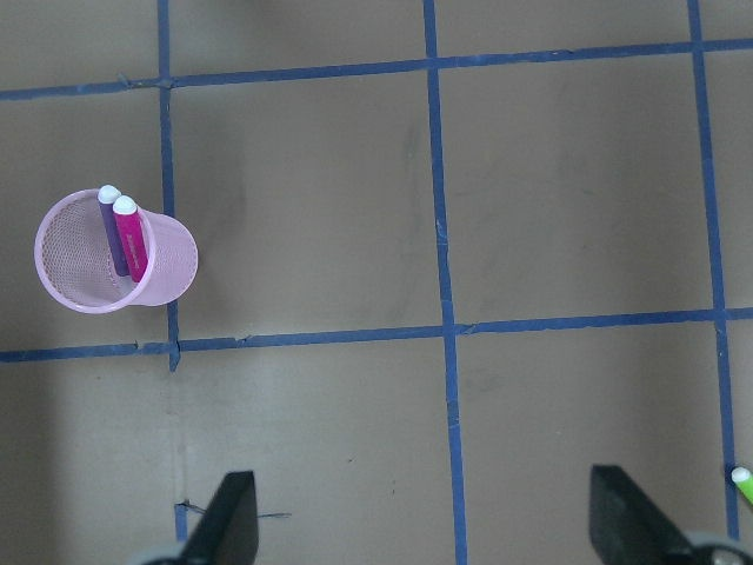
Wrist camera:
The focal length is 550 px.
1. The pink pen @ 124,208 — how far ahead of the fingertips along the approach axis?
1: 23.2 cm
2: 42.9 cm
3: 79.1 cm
1
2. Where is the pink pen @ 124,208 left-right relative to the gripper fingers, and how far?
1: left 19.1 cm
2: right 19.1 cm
1
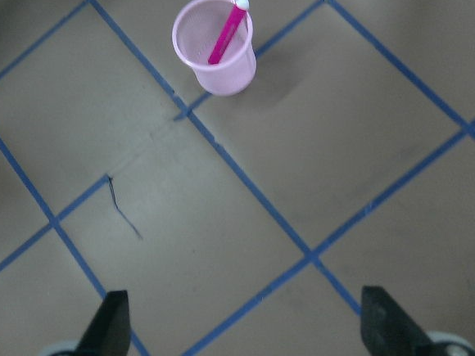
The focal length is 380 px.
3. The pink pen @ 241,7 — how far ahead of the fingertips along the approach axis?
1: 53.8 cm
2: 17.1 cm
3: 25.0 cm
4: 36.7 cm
3
